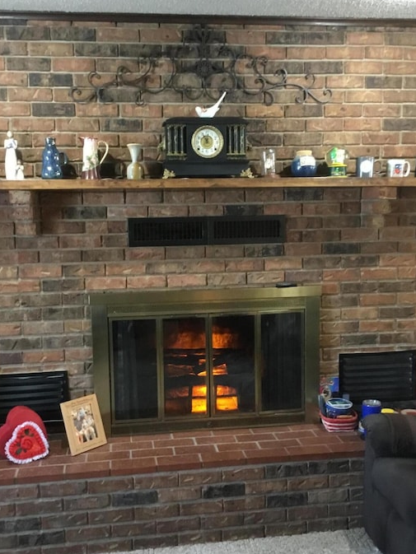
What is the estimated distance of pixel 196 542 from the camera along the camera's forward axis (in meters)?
2.59

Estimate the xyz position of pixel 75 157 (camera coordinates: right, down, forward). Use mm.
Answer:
(-637, -574, 2792)

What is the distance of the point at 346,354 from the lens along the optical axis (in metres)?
3.05

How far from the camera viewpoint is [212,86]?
284 centimetres

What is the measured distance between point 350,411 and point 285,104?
5.17 ft

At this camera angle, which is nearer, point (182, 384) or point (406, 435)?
point (406, 435)

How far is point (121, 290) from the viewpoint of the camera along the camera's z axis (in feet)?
9.44

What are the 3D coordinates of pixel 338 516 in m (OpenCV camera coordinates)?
(0.61, 1.12, 2.69)

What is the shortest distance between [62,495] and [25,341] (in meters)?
0.76

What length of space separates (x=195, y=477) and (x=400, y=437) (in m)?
0.91

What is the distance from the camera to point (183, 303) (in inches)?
114

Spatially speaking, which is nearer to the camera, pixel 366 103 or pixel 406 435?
pixel 406 435

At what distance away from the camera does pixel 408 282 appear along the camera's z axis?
3.06m

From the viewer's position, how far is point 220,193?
2.90 m

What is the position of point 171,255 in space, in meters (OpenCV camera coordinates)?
(-0.18, -0.11, 2.90)

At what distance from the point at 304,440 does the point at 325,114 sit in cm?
162

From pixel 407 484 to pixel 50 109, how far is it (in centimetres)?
224

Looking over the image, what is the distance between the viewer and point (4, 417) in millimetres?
2859

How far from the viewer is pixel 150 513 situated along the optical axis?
101 inches

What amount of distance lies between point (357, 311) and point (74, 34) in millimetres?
1956

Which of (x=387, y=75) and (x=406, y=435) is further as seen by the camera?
(x=387, y=75)
